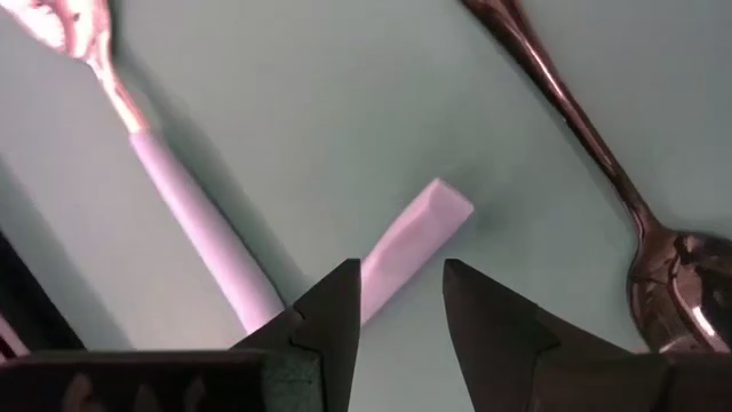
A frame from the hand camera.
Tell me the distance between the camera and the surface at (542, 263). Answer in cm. I'd say 11.5 centimetres.
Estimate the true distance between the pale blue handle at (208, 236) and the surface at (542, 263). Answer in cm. Roughly 11.0 centimetres in a straight line.
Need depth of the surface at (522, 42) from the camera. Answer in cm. Roughly 9.7 centimetres from the viewpoint.
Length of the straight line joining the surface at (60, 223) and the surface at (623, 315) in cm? About 20.3 centimetres.
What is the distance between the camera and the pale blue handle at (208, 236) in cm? Estimated at 12.7 centimetres.
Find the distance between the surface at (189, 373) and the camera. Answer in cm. The camera is 3.5 centimetres from the surface at (189, 373).
